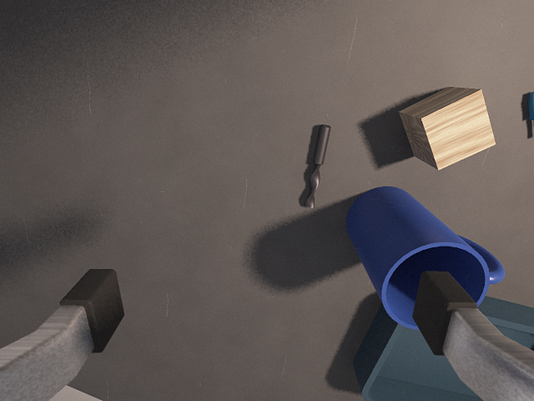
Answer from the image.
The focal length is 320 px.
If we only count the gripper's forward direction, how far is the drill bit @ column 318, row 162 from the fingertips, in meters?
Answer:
I'd say 0.199m.
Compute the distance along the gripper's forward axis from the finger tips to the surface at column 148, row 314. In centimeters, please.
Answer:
20.8cm ahead.
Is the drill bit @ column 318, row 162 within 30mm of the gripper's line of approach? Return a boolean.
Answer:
false
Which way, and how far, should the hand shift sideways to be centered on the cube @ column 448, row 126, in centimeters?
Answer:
Looks like 13.6cm to the right.
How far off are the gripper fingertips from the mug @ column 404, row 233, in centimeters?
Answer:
It's 15.9cm.
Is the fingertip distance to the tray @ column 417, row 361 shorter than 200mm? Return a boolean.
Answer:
false
